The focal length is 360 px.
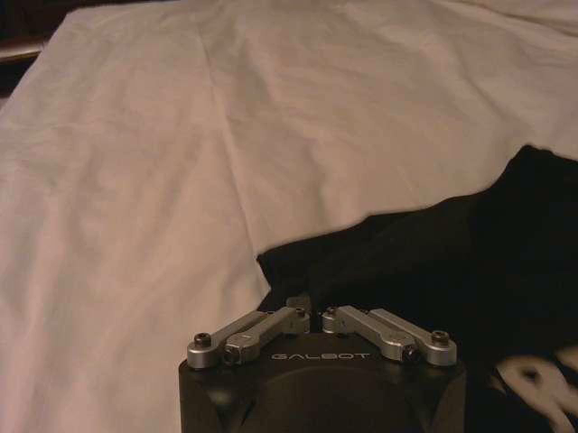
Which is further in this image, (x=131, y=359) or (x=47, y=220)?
(x=47, y=220)

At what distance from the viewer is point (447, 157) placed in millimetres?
411

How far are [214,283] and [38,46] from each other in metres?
1.265

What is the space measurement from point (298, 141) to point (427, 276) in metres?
0.274

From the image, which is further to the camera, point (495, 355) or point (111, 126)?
point (111, 126)

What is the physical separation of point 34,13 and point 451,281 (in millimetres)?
2840

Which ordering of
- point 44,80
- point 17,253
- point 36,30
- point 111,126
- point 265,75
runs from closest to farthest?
point 17,253 → point 111,126 → point 265,75 → point 44,80 → point 36,30

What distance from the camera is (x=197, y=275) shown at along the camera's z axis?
0.305 meters

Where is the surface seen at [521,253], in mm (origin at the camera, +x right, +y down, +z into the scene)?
(175, 25, 266)

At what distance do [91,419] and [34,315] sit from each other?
0.114m

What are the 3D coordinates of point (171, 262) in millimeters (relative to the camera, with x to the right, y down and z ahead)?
(-105, 38, 317)

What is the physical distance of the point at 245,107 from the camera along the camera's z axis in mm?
528

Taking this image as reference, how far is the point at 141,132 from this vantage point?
1.663 feet

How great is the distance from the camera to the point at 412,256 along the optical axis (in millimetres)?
225

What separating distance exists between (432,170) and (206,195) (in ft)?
0.822

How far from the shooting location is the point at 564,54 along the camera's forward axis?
2.094 ft

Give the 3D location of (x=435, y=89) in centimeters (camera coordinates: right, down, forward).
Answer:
(21.9, -19.6, 52.8)

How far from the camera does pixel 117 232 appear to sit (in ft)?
1.150

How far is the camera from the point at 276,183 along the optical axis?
1.275ft

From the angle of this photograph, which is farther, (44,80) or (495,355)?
(44,80)

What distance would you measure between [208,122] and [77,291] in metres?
0.295

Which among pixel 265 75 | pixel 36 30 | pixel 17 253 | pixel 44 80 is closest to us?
pixel 17 253

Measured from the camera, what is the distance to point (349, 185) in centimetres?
38.4
